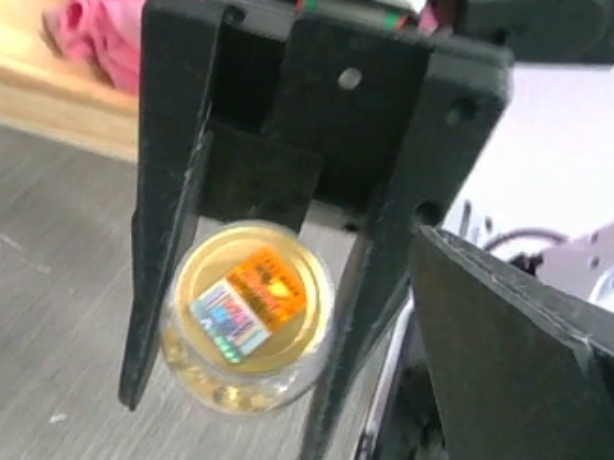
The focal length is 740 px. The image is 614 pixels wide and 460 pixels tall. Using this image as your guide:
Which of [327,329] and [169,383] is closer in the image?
[327,329]

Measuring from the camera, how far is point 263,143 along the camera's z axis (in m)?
0.237

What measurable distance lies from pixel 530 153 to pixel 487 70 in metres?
0.638

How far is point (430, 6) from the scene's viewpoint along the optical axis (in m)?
0.299

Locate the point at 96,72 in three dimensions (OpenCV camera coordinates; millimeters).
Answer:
(-170, -127, 573)

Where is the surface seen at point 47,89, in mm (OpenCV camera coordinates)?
(-175, -95, 475)

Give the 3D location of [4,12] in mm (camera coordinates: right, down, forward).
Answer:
(-241, -174, 550)

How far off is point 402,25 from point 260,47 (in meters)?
0.042

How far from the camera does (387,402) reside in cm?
56.5

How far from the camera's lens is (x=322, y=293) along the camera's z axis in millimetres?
189

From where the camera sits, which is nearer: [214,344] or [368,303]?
[214,344]

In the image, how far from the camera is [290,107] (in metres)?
0.224

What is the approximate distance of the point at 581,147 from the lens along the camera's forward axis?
2.583 ft

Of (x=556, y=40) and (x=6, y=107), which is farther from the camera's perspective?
(x=6, y=107)

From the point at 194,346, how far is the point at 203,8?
8.9cm

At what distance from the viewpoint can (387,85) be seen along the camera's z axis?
212 mm

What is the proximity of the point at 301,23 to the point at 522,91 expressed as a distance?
2.026 ft

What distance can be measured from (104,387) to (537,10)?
1.010 feet

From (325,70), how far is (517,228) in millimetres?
688

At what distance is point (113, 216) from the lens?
0.507 meters

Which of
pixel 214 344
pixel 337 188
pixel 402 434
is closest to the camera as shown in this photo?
pixel 214 344

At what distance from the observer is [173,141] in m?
0.209

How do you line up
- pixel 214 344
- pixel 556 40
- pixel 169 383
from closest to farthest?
pixel 214 344 → pixel 556 40 → pixel 169 383
